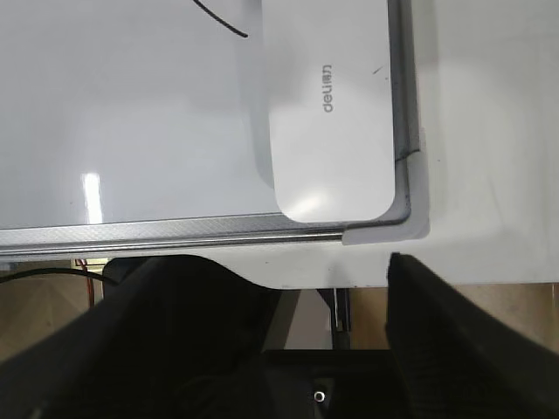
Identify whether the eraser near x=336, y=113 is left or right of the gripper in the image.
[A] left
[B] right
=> B
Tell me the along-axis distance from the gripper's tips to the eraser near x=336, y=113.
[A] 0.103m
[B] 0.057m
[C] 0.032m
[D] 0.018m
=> A
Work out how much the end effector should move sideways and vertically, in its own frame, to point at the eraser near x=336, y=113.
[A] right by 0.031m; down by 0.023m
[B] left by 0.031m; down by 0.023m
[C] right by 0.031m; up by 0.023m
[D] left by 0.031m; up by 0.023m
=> C
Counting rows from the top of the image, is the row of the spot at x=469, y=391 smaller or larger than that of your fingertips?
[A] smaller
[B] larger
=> B
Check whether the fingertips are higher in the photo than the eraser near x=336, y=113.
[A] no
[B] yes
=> A
